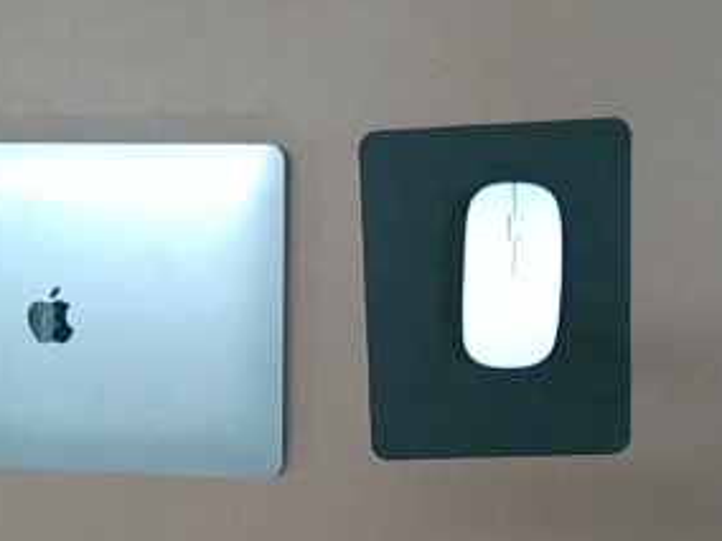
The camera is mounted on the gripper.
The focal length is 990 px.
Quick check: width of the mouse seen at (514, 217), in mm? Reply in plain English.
The mouse seen at (514, 217) measures 59 mm across.

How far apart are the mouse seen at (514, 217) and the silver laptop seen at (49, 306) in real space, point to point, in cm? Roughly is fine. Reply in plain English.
Measured point to point, the mouse seen at (514, 217) and the silver laptop seen at (49, 306) are 30 cm apart.

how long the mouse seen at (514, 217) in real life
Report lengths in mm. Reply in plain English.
The physical length of the mouse seen at (514, 217) comes to roughly 113 mm.

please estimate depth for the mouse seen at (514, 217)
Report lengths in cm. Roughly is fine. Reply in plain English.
The mouse seen at (514, 217) has a depth from the camera of 59 cm.

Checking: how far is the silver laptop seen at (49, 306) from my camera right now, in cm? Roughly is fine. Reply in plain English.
From the viewpoint of this photo, the silver laptop seen at (49, 306) is 64 cm away.

